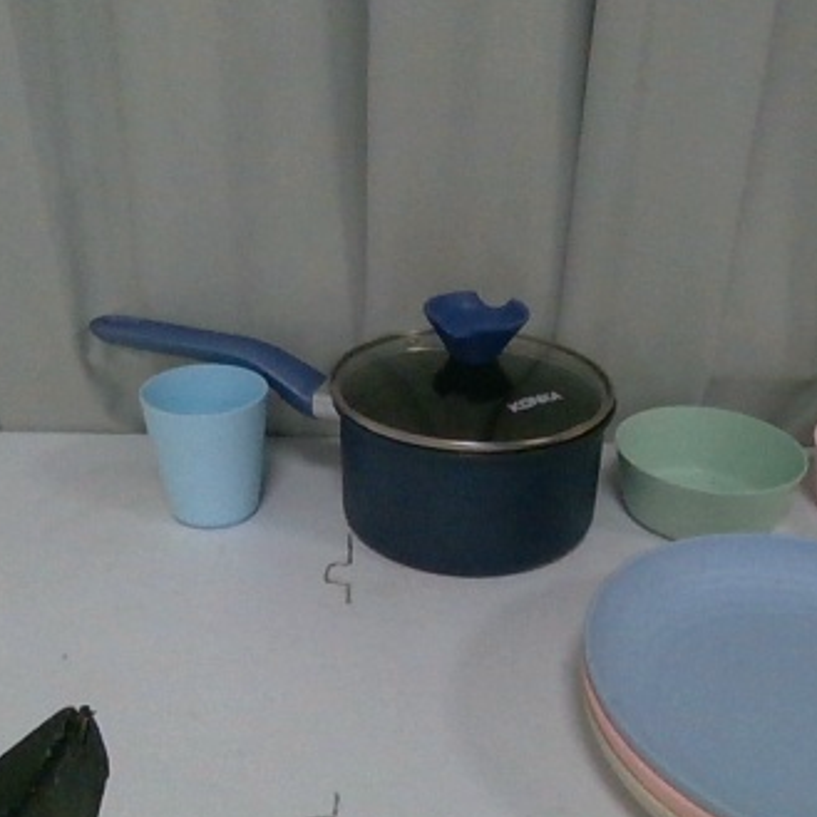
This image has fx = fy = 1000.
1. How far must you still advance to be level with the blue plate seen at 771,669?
approximately 30.9 cm
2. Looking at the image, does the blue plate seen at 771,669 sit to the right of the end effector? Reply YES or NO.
YES
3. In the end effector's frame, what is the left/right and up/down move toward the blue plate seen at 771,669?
17.7 cm right / 24.6 cm down
